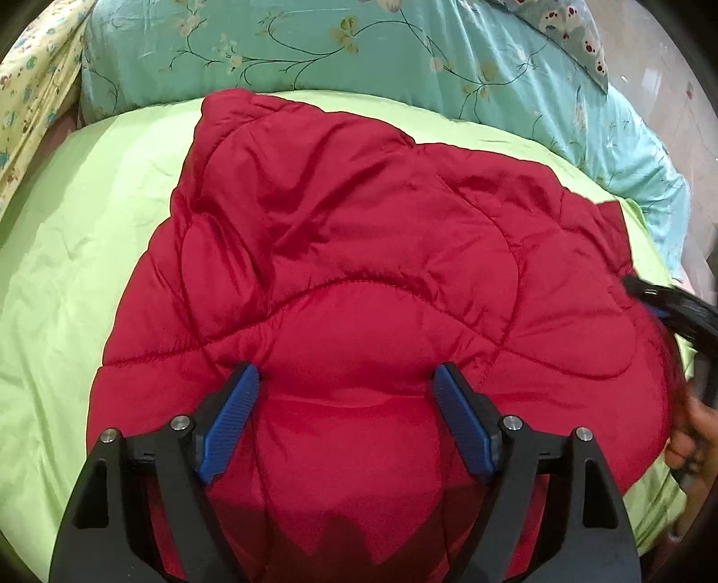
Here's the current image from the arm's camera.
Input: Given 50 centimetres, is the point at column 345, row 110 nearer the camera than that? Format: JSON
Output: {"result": true}
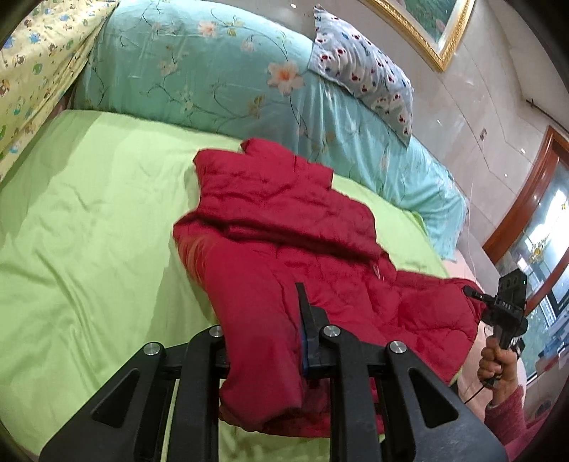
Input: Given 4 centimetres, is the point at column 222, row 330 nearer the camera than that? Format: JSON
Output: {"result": false}
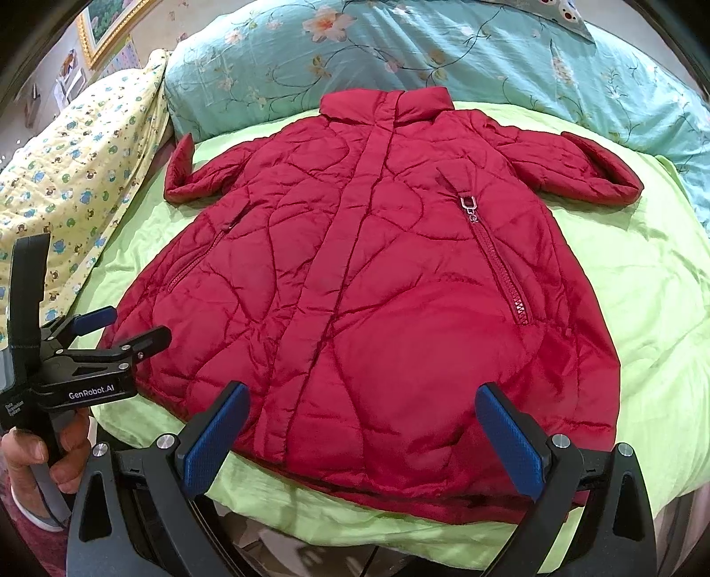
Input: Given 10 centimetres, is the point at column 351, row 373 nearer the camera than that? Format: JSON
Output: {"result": false}
